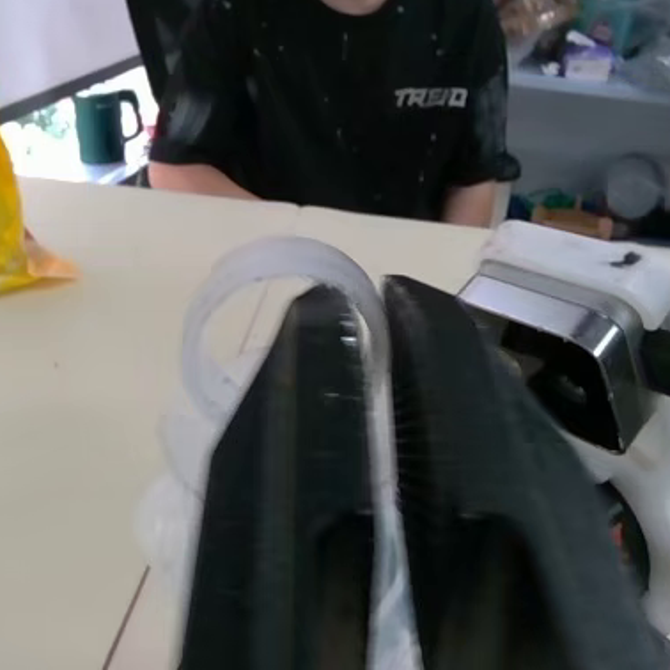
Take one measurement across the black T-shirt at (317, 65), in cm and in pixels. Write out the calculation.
True size ≈ 42.6 cm
Endpoints: (183, 47), (506, 91)
Apparent size = √((506 − 183)² + (91 − 47)²) = 326 px
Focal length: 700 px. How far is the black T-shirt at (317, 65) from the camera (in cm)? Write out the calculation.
Distance from the camera = focal length × true size / apparent size = 700 × 42.6 / 326 = 91.5 cm
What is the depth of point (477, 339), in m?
0.079
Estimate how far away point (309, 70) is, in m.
0.875
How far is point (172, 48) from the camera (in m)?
1.142
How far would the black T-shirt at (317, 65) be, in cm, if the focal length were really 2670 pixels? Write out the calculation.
Distance from the camera = focal length × true size / apparent size = 2670 × 42.6 / 326 = 348.9 cm
